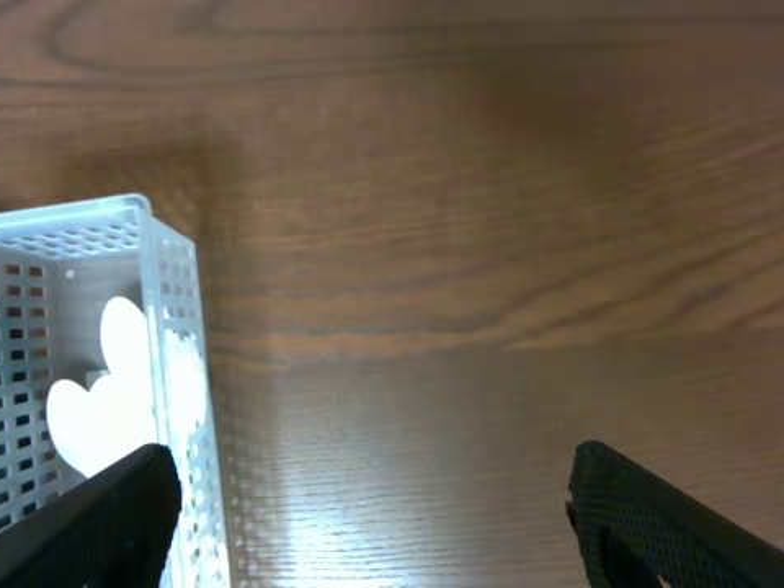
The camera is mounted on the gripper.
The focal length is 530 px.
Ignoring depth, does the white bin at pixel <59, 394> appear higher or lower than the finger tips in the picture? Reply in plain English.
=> In the picture, the white bin at pixel <59, 394> appears higher than the finger tips.
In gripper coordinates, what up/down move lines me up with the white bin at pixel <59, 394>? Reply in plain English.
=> The gripper's vertical error to the white bin at pixel <59, 394>, expressed in its own frame, is 5.1 in down.
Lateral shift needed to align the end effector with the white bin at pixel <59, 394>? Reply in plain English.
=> The horizontal offset in the image from the tool tip to the white bin at pixel <59, 394> is 7.8 in to the left.
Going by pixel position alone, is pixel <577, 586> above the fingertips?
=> No.
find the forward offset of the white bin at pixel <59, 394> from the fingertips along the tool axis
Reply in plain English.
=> Ignoring sideways offset, the white bin at pixel <59, 394> is ahead of the fingertips along the tool axis by 8.2 in.
